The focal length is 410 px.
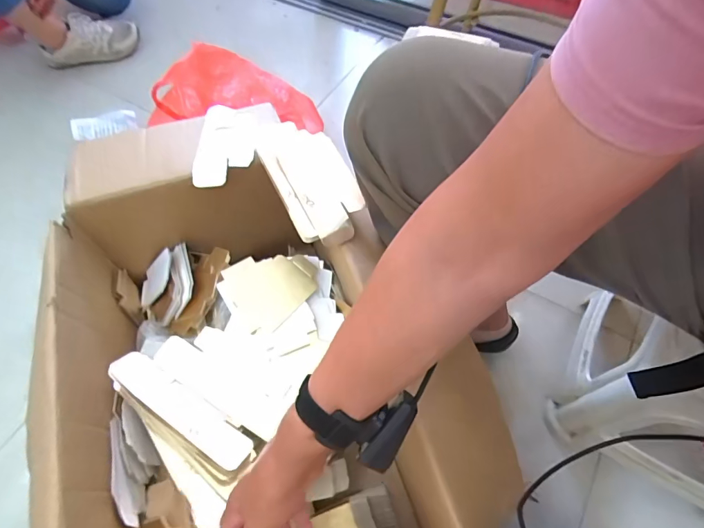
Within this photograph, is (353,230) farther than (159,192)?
No

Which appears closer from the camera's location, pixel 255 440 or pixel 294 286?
pixel 255 440

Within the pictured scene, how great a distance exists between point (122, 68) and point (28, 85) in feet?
0.784

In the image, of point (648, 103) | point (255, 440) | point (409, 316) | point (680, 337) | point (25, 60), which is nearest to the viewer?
point (648, 103)

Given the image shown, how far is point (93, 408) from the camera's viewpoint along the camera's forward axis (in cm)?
47.9

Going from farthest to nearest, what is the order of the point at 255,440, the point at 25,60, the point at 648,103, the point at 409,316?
the point at 25,60, the point at 255,440, the point at 409,316, the point at 648,103

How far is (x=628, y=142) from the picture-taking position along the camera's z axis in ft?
0.578

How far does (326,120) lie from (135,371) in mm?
717

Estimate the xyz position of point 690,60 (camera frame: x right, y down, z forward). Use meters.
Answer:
(0.123, -0.074, 0.150)

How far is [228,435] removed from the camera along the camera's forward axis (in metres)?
0.505

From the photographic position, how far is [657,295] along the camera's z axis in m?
0.381

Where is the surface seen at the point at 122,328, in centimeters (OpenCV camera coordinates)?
(-34.7, 9.8, 62.5)

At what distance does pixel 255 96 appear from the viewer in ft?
2.690

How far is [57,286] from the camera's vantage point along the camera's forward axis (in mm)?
507

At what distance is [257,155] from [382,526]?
1.733ft

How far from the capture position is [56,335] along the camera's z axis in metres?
0.464

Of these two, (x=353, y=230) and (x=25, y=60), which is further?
(x=25, y=60)

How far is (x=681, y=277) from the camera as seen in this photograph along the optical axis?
35.8 cm

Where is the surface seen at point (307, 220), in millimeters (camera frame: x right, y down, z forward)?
(-55, -54, 513)

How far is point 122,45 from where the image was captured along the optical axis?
110.1 centimetres

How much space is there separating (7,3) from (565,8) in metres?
1.391

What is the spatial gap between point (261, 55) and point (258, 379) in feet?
3.596

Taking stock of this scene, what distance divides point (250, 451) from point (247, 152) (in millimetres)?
398
